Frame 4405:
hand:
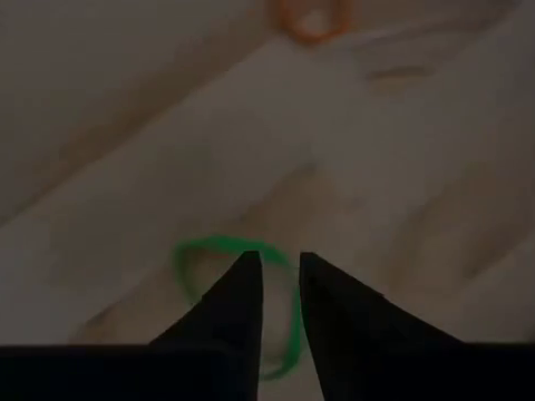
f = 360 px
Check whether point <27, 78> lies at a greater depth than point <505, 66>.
no
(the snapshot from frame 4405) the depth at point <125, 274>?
~5.2 inches
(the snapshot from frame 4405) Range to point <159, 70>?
~5.0 inches
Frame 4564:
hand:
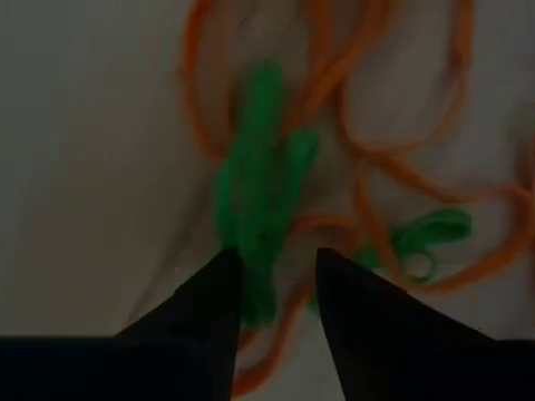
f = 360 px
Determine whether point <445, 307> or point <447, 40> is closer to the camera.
point <447, 40>
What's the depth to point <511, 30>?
~4.5 inches
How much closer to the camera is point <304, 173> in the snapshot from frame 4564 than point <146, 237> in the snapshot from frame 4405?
0.9 inches
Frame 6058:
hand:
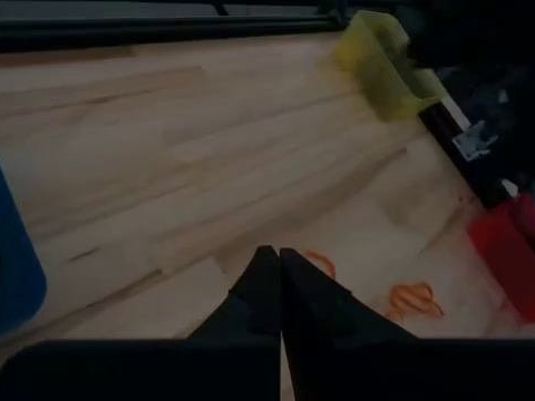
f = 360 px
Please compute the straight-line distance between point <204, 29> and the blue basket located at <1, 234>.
~13.3 inches
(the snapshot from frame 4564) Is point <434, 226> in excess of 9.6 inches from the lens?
no
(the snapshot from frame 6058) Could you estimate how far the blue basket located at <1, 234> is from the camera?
~9.8 inches
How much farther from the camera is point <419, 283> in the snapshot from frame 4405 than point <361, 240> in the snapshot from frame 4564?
1.8 inches
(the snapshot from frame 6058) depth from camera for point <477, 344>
~1.4 inches
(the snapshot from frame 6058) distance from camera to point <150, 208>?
~12.6 inches
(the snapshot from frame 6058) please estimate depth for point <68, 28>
~13.6 inches
